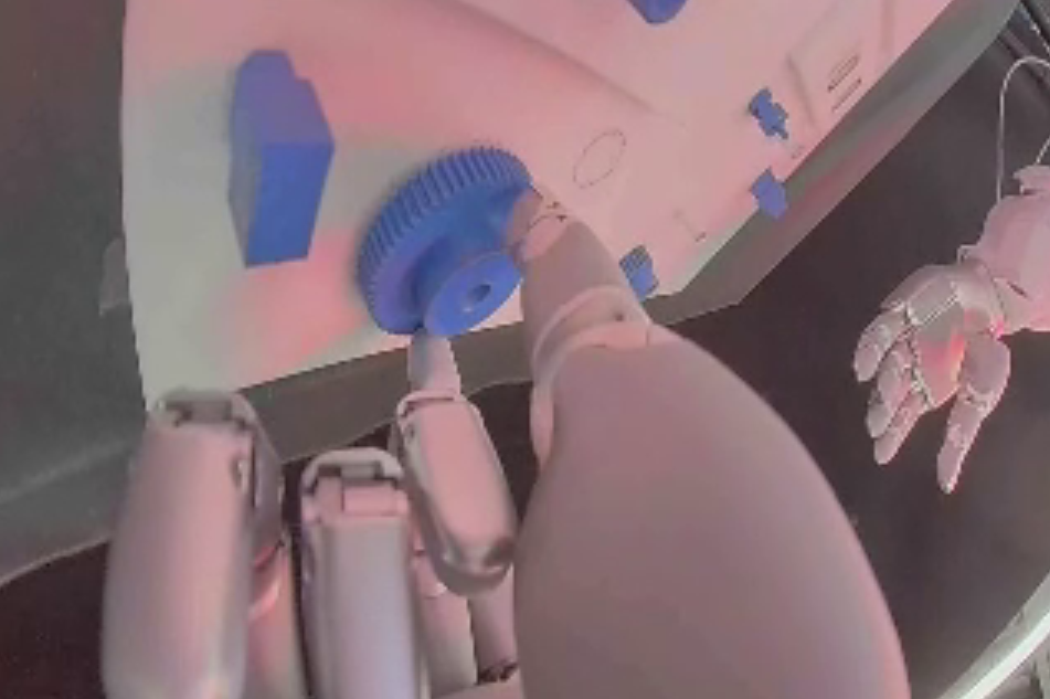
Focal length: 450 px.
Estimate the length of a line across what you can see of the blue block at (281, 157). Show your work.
Real size ≈ 3.1 cm
Edges: (281, 54), (281, 260)
Size in the image = 260 - 54 = 206 px
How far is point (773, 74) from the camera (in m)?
0.17
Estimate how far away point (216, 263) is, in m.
0.09
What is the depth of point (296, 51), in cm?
6.5
